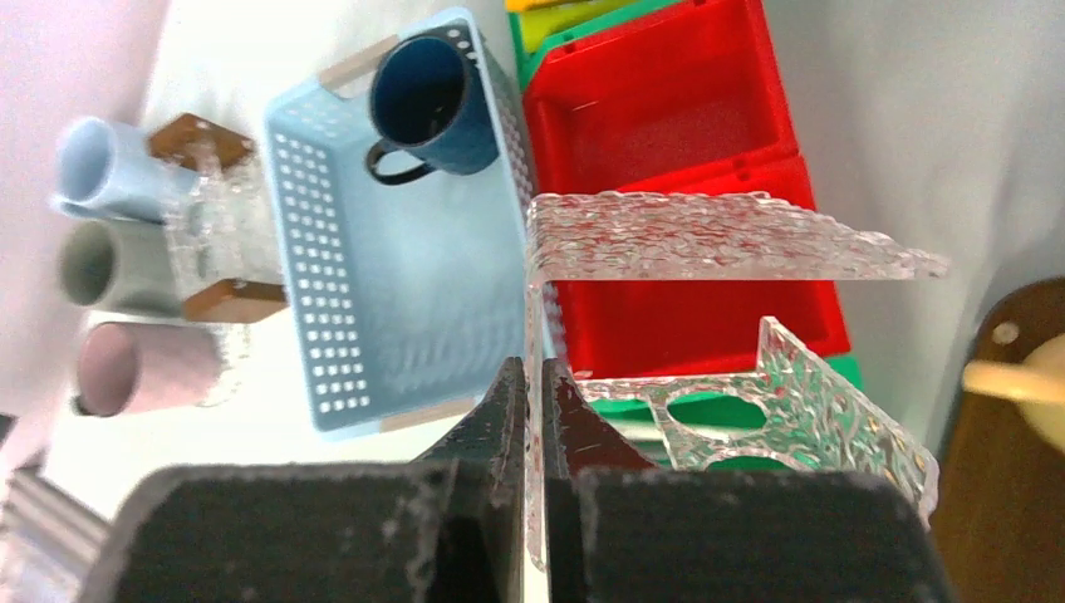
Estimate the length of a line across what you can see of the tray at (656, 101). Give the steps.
Actual size: about 17.5 cm
Opposite edges: (530, 129), (776, 69)
Apparent size = sqrt((776 - 530)^2 + (129 - 69)^2) = 253 px
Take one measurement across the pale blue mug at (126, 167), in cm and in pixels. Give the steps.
Actual size: about 9.4 cm
Opposite edges: (120, 218), (132, 125)
Apparent size = sqrt((132 - 120)^2 + (218 - 125)^2) = 94 px
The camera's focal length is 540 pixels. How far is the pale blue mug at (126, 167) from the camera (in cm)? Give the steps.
Distance from the camera = focal length * actual size / apparent size = 540 * 9.4 / 94 = 54.0 cm
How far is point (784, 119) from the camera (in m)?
0.32
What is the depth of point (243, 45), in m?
0.59
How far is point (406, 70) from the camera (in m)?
0.43
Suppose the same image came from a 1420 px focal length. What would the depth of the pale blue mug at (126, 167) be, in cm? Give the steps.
Distance from the camera = focal length * actual size / apparent size = 1420 * 9.4 / 94 = 142.0 cm
